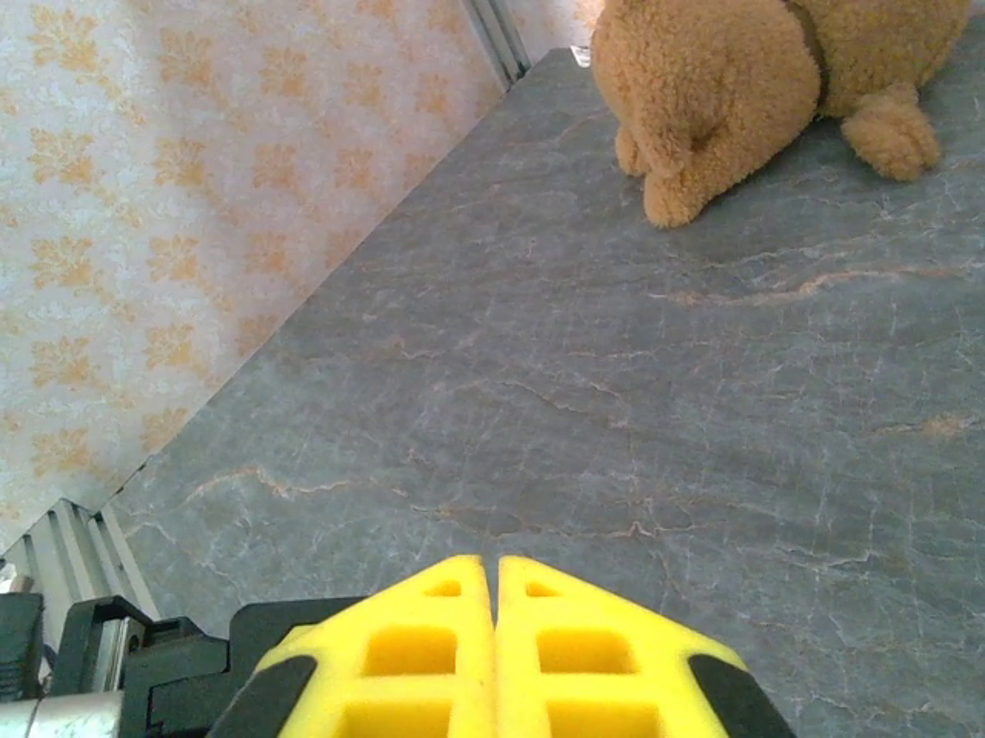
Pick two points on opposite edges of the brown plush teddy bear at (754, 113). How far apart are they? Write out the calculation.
Real span ≈ 19.0 cm
Opposite edges: (614, 113), (924, 113)
Span in the image = 924 - 614 = 310 px
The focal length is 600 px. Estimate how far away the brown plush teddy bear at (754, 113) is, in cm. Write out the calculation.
Depth = focal length × real span / span in the image = 600 × 19.0 / 310 = 36.8 cm
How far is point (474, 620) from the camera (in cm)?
7.2
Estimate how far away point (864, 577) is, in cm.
25.7
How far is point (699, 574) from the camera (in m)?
0.288
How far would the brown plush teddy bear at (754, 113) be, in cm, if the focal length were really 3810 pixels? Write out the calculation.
Depth = focal length × real span / span in the image = 3810 × 19.0 / 310 = 233.5 cm
